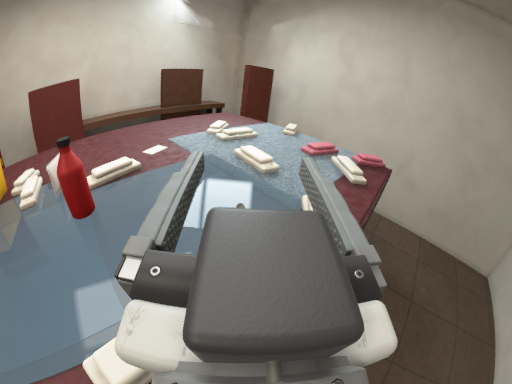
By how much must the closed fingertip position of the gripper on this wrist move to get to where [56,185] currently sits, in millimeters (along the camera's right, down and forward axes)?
(-745, 0, 330)

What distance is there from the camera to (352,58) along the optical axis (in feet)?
5.404

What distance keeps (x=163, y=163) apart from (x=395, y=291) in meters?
1.725

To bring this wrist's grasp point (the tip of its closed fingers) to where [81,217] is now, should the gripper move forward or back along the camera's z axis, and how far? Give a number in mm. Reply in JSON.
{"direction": "forward", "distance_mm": 275}

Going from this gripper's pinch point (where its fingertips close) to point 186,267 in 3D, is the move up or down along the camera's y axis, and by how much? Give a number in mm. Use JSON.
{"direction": "down", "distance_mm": 48}

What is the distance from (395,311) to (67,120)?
301.9cm

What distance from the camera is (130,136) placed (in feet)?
3.750

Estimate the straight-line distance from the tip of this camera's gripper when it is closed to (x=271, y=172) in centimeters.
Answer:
66.8

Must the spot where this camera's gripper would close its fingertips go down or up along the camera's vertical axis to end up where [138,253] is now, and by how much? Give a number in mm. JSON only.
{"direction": "down", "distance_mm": 49}

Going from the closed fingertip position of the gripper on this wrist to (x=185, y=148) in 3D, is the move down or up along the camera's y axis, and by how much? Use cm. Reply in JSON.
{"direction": "up", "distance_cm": 20.1}

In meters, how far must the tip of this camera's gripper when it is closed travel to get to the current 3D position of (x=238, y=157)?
0.799

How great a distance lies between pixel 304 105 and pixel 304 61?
0.559m

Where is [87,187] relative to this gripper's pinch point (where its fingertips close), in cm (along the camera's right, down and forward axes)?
(-49.0, 1.1, 28.2)

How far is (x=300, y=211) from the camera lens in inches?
2.03

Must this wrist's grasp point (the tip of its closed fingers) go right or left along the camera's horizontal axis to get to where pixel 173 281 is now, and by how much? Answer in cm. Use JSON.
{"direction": "left", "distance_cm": 2.2}

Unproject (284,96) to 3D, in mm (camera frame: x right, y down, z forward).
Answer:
(367, -1230, 2398)

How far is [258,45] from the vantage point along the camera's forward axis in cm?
234.1

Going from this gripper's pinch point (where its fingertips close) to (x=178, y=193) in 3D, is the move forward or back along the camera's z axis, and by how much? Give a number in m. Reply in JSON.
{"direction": "back", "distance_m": 0.058}

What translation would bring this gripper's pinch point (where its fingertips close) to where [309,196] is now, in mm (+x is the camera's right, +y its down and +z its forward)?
(40, 28, -27)

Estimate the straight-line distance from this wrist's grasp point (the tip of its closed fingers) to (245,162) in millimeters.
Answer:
749
